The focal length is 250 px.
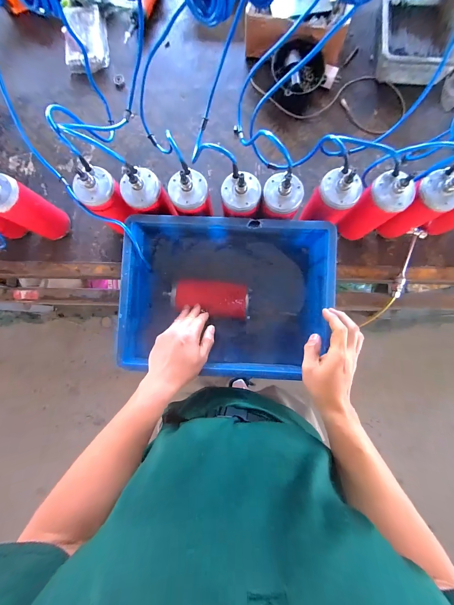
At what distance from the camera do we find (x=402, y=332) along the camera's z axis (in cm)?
175.3

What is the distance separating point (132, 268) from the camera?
0.48 metres

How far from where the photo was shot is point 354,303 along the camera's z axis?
2.178 ft

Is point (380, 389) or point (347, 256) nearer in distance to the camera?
point (347, 256)

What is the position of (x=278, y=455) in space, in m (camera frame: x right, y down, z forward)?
(0.066, 0.195, 0.322)

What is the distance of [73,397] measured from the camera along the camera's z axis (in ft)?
4.46

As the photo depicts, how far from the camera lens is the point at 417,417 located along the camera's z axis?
171.8 cm

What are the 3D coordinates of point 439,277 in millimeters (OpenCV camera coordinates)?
(510, -61, 605)

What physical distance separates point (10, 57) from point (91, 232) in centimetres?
49.9

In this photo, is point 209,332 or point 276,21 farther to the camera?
point 276,21

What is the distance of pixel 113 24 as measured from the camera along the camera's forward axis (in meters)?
0.67

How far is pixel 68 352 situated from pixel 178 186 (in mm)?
1326

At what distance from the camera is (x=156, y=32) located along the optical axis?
68.0 cm

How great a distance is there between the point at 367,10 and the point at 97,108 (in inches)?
29.59

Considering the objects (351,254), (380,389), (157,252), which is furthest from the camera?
(380,389)

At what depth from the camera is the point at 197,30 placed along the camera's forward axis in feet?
2.18

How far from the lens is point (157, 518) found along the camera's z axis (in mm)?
225

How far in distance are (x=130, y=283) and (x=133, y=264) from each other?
0.125ft

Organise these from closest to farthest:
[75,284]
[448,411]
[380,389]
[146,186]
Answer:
[146,186] → [75,284] → [448,411] → [380,389]

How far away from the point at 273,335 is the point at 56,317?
1337 millimetres

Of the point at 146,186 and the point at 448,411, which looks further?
the point at 448,411

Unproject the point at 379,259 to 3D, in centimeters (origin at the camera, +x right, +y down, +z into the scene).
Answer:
(36.9, -10.3, 61.0)

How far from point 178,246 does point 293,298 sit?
26.9 centimetres
